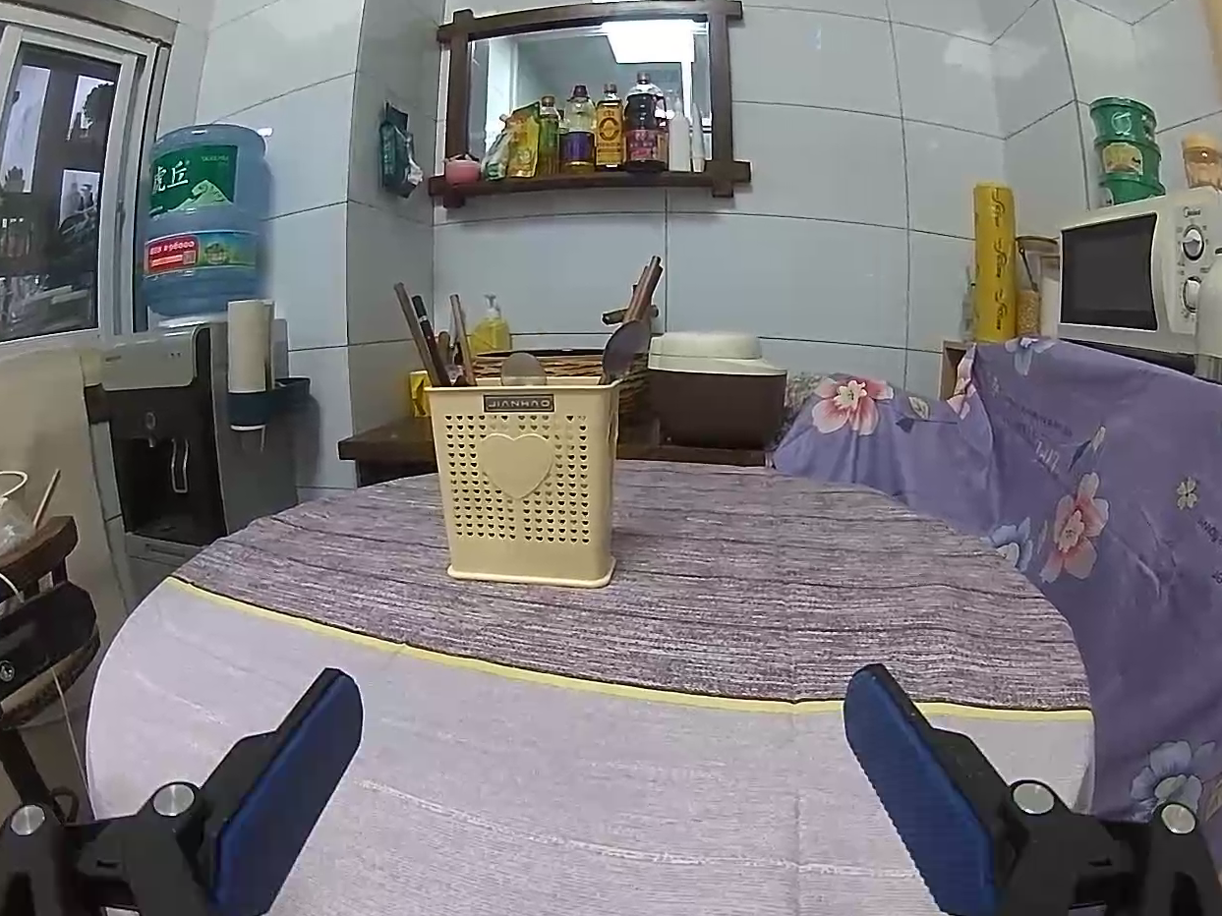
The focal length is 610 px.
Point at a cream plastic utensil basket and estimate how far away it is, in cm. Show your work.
Pixel: (527, 457)
Edge pixels: (439, 482), (611, 482)
Apparent size = 611 - 439 = 172 px
Real size ~ 13.4 cm
Depth = focal length * real size / apparent size = 610 * 13.4 / 172 = 47.5 cm
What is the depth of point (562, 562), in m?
0.468
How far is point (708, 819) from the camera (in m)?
0.231
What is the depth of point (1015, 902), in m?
0.045
